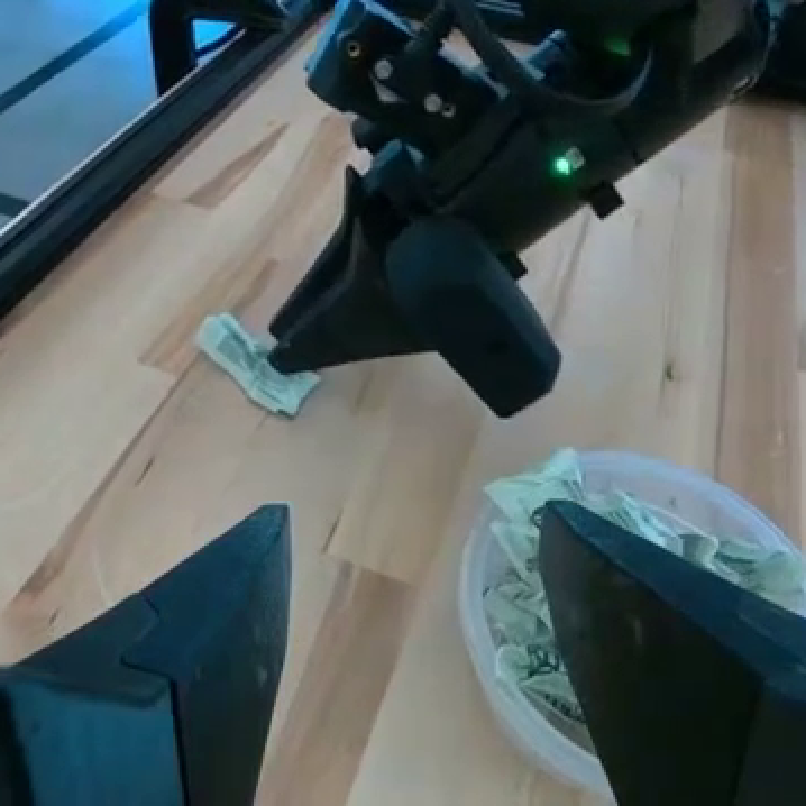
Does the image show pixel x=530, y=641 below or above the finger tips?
Below
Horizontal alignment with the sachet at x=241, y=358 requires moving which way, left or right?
Left
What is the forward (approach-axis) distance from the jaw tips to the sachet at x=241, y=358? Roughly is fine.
0.21m
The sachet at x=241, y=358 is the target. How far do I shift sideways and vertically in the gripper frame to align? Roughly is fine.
0.06m to the left, 0.03m down
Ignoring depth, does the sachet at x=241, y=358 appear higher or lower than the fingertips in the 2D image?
Higher
